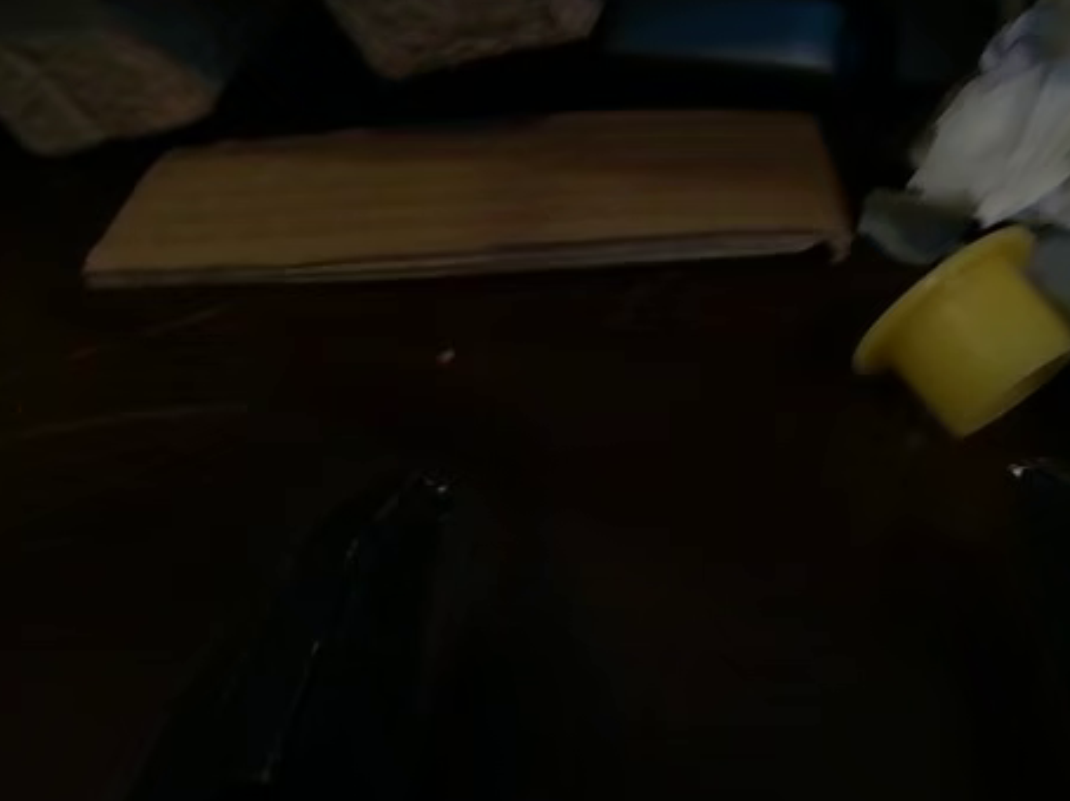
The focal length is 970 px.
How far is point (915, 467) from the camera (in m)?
0.138
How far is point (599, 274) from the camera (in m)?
0.188
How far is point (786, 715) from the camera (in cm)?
10.6
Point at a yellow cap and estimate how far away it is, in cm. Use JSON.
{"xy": [972, 338], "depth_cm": 14.5}
